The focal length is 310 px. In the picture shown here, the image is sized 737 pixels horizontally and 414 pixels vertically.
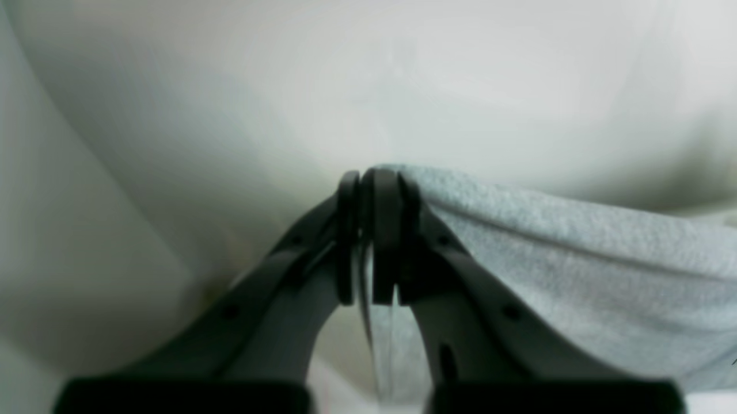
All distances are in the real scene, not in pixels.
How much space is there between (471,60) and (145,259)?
2.542ft

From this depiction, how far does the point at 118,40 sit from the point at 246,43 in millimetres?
185

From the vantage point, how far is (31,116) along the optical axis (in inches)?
19.61

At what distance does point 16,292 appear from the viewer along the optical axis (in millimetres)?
501

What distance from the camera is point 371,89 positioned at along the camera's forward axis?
0.463 meters

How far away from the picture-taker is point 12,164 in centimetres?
48.8

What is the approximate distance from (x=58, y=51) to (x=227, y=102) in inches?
9.75

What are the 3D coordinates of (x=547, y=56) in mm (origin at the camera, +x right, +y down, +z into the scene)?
(229, -205, 413)

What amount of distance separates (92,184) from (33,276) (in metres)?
0.186

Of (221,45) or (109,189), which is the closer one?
(221,45)

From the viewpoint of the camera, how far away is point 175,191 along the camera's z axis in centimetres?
64.0

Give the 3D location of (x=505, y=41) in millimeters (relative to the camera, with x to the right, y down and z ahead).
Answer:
(171, -221, 407)

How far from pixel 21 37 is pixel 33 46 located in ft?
0.054

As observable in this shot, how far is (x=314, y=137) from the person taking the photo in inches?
20.66

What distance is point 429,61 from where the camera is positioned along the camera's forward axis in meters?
0.429

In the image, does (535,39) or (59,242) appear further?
(59,242)

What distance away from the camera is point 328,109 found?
0.489m

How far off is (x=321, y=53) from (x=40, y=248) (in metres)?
0.584

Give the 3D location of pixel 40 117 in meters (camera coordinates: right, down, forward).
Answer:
(-0.558, -0.156, 0.510)

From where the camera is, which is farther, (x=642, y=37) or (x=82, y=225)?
(x=82, y=225)

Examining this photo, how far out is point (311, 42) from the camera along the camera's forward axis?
0.424 m
